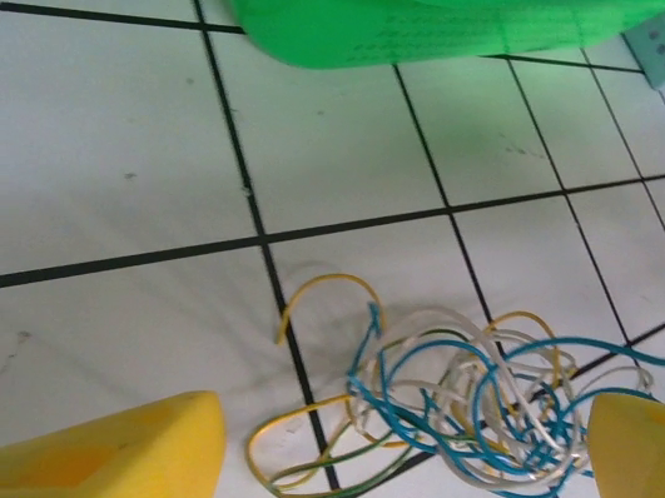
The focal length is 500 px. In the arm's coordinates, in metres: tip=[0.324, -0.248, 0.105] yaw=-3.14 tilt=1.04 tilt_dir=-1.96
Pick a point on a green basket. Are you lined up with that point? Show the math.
Green basket: at (322, 0)
Going straight down, the gripper lands at: (250, 444)
Gap right in the picture ≈ -0.013 m, after correcting for the viewing angle (in raw pixels, the point is right of the landing spot)
Gap up in the picture ≈ 0.146 m
Picture right, in the arm's axes = (cos(yaw), sin(yaw)) = (cos(-3.14), sin(-3.14)) = (-1.000, -0.002)
Picture up, in the arm's axes = (-sin(yaw), cos(yaw)) = (0.002, -1.000)
Move = gap right × picture right + gap up × picture up = -0.013 × (-1.000, -0.002) + 0.146 × (0.002, -1.000) = (0.013, -0.146) m
New position = tip + move = (0.324, -0.248) + (0.013, -0.146) = (0.337, -0.394) m
Distance to move = √(0.013² + (-0.146)²) = 0.147 m
Lined up (within 0.02 m)? 0.147 ≥ 0.02, so no
